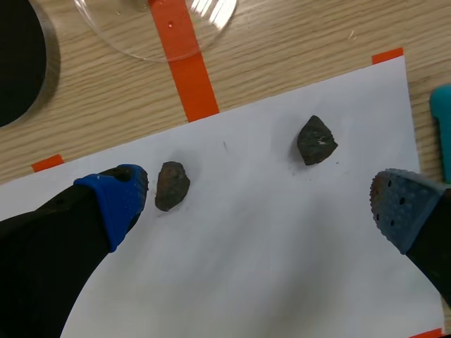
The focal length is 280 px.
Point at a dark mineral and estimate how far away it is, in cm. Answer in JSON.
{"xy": [317, 144], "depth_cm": 15.7}
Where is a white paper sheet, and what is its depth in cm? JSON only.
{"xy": [273, 249], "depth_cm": 18.9}
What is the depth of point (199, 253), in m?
0.187
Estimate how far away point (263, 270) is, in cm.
19.2
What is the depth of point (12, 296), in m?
0.058
